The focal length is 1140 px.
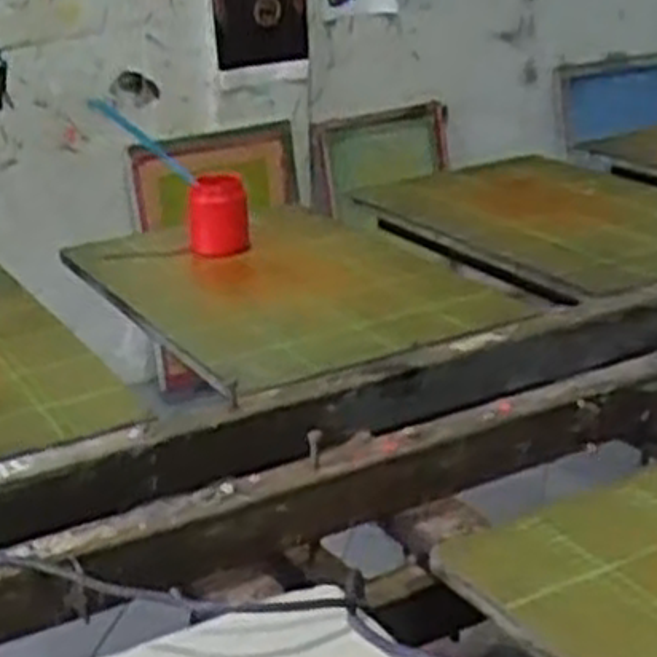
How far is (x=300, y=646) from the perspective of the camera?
2.580 feet

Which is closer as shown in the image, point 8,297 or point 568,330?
point 568,330

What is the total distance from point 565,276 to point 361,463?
617 millimetres

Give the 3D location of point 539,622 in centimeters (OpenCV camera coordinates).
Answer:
(14.8, 20.8, 81.1)

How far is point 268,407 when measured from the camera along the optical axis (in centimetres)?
105.2

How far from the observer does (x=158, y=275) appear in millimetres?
1408

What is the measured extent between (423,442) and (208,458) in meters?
0.197

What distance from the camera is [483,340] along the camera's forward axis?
47.12 inches

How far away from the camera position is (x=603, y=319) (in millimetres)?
1237

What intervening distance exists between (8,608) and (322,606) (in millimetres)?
228

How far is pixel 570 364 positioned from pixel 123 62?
1832 millimetres

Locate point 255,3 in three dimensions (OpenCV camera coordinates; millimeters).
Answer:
(-181, -803, 2856)

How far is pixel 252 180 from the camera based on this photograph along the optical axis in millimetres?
2915

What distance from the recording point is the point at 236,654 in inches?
30.65

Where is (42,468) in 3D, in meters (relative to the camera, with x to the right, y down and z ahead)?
(-0.244, 0.119, 0.955)

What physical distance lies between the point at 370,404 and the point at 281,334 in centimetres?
19.7

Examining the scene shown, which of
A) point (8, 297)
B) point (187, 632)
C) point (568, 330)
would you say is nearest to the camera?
point (187, 632)

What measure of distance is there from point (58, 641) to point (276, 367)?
0.451m

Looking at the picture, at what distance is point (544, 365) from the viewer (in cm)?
121.8

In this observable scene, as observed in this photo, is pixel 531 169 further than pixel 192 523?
Yes

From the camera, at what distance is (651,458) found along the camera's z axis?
1.101 meters

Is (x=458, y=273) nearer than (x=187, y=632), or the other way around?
(x=187, y=632)

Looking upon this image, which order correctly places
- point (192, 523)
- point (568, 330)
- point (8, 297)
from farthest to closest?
point (8, 297), point (568, 330), point (192, 523)
